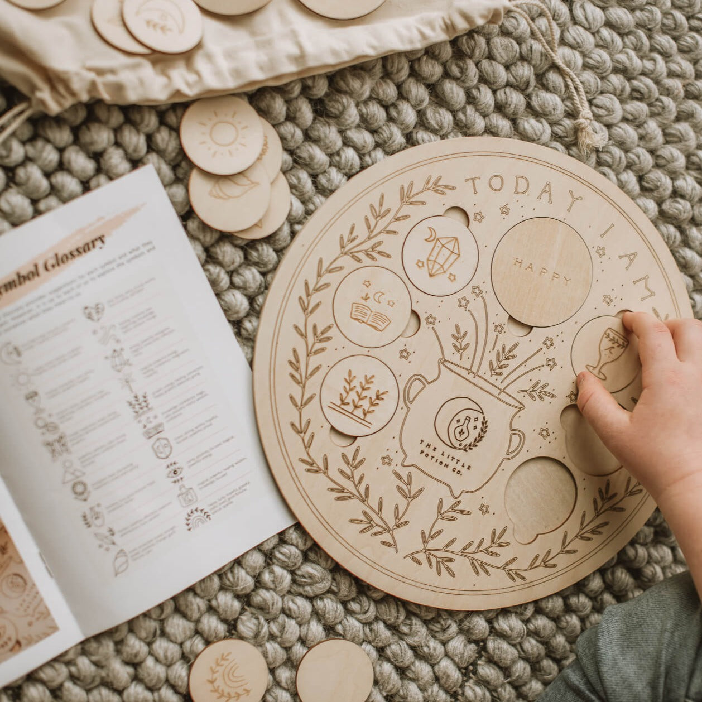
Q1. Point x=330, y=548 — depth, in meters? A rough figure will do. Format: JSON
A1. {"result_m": 0.57}

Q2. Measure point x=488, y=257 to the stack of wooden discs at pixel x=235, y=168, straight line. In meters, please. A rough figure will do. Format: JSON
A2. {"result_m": 0.17}

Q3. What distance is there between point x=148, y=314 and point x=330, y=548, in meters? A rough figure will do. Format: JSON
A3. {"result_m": 0.18}

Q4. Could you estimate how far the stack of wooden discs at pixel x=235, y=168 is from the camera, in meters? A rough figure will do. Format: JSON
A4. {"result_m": 0.55}

